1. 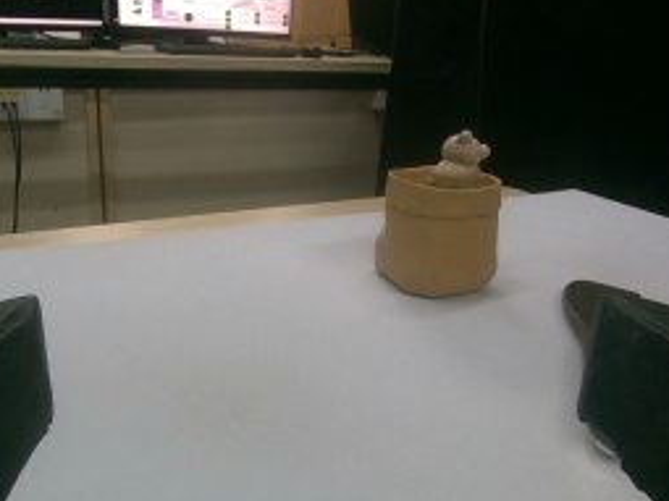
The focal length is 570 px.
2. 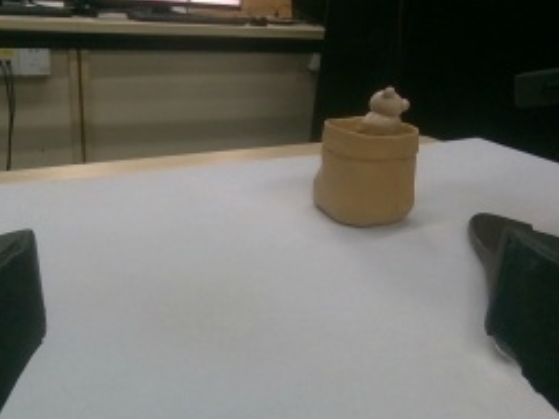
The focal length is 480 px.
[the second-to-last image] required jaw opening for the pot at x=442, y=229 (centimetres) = 7.5
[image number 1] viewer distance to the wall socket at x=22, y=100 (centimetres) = 133.2
